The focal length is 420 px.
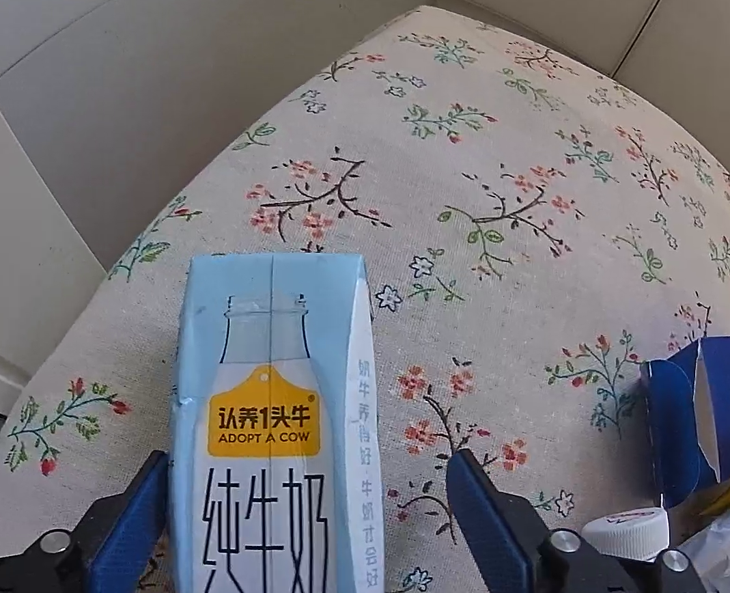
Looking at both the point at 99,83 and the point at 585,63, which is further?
the point at 585,63

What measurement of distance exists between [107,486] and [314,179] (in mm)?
140

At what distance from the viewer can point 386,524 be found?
11.7 centimetres

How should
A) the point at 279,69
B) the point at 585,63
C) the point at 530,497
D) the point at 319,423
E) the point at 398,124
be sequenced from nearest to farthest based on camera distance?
the point at 319,423, the point at 530,497, the point at 398,124, the point at 279,69, the point at 585,63

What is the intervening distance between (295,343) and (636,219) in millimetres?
196

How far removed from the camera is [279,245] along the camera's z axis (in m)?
0.153

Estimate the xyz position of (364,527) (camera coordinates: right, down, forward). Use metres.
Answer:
(0.001, 0.051, 0.084)

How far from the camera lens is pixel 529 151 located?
7.88 inches

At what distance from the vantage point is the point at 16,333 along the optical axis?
0.117m

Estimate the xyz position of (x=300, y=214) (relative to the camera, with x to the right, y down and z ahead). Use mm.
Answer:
(-25, -32, 161)

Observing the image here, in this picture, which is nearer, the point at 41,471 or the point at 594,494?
the point at 41,471

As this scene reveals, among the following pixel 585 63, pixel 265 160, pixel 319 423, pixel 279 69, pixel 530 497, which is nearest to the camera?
pixel 319 423

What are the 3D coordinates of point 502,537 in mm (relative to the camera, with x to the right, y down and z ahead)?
(30, 49, 75)

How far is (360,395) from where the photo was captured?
0.321 feet

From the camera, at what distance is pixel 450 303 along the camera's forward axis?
0.506 ft

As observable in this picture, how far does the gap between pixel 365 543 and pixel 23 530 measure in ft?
0.386

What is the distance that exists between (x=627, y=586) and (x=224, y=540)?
88 millimetres

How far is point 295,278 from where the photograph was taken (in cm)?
11.2

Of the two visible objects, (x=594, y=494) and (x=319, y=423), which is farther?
(x=594, y=494)

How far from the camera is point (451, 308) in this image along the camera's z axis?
0.153 m

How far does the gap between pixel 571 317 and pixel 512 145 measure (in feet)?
0.311

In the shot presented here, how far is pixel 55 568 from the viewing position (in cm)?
4.9

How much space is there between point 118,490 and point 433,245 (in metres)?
0.143
